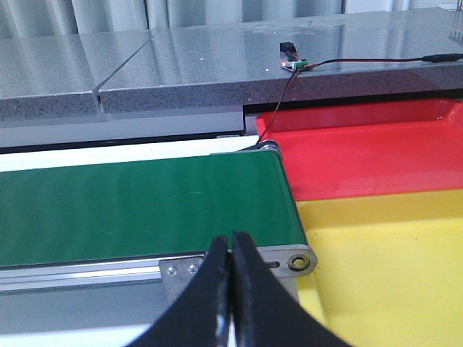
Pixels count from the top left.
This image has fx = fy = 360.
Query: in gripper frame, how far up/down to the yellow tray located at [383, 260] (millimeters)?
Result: It's 126 millimeters down.
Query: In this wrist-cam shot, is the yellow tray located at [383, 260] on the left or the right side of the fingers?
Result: Easy: right.
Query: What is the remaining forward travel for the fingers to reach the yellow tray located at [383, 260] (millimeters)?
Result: Approx. 180 millimeters.
